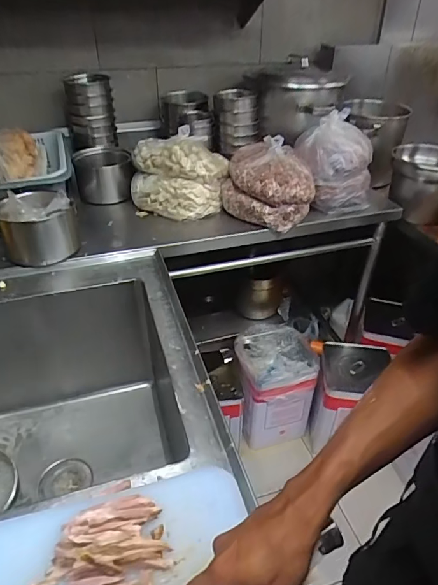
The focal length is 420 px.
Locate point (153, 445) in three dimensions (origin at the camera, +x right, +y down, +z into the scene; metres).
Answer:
(-0.165, 0.382, 1.053)

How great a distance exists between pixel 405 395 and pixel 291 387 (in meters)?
1.06

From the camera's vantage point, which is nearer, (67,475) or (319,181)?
(67,475)

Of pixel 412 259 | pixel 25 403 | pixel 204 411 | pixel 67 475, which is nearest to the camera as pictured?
pixel 204 411

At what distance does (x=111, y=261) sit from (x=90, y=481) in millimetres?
535

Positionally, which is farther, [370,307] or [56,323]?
[370,307]

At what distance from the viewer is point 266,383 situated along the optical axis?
55.63 inches

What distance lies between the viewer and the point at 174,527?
0.52 m

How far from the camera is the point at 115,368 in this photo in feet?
3.91

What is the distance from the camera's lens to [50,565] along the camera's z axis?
48.1 cm

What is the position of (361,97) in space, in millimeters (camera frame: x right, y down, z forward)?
(526, -719, 1558)

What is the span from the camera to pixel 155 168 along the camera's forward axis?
1291mm

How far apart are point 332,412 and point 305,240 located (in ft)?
1.93

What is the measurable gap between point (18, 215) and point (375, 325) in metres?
1.31

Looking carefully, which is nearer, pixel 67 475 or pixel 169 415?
pixel 67 475

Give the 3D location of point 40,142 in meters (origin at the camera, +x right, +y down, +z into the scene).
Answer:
(-0.609, -0.511, 1.437)

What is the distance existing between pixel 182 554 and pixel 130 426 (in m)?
0.61

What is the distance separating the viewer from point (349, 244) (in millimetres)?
1376

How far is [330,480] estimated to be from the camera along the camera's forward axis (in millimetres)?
377

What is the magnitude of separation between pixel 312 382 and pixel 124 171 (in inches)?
37.16

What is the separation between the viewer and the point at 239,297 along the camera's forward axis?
1.88 metres

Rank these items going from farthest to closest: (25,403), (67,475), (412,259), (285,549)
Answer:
(412,259), (25,403), (67,475), (285,549)

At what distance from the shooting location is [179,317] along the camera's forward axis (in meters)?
0.92
